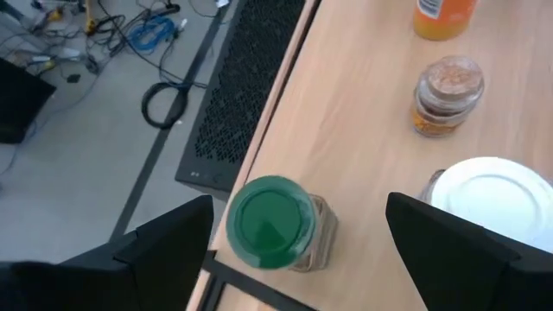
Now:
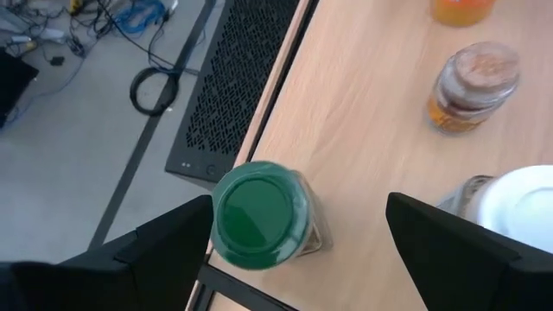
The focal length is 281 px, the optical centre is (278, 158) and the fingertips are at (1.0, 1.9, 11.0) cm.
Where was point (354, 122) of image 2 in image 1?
[346, 128]
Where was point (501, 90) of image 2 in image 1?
[468, 96]
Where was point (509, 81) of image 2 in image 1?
[473, 89]
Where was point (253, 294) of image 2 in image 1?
[260, 286]
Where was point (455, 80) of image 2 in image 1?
[429, 90]
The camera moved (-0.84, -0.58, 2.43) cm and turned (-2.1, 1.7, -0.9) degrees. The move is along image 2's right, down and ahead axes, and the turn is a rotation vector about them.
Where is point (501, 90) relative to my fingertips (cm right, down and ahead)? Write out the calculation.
Same point in image 1: (468, 96)
Lens distortion: small
Corrected for the turn = (468, 96) rotated by (2.1, -1.7, 0.9) degrees = (459, 89)
Shift in x = 459 − 501 = -42 px
Pixels from centre = 459 − 278 = 181 px
Depth = (focal length × move right − pixels from centre × move ahead) ÷ shift = (281 × (-0.84) − 181 × 2.43) ÷ (-42) = (-236.04 − 439.83) ÷ (-42) = -675.87 ÷ (-42) = 16.1 cm
Right of the camera ≈ 13.0 cm
Down from the camera ≈ -4.0 cm
From the fingertips = (right, down, depth) − fingertips = (13.0, -4.0, 16.1) − (1.0, 1.9, 11.0) = (12.0, -5.9, 5.1) cm
Between the fingers? no
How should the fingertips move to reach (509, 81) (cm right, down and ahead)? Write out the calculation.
Same point in image 1: (473, 89)
Lens distortion: small
Corrected for the turn = (473, 89) rotated by (2.1, -1.7, 0.9) degrees = (464, 82)
Shift in x = 464 − 509 = -45 px
Pixels from centre = 464 − 278 = 186 px
Depth = (focal length × move right − pixels from centre × move ahead) ÷ shift = (281 × (-0.84) − 186 × 2.43) ÷ (-45) = (-236.04 − 451.98) ÷ (-45) = -688.02 ÷ (-45) = 15.3 cm
Right of the camera ≈ 12.7 cm
Down from the camera ≈ -4.3 cm
From the fingertips = (right, down, depth) − fingertips = (12.7, -4.3, 15.3) − (1.0, 1.9, 11.0) = (11.7, -6.2, 4.3) cm
Between the fingers? no
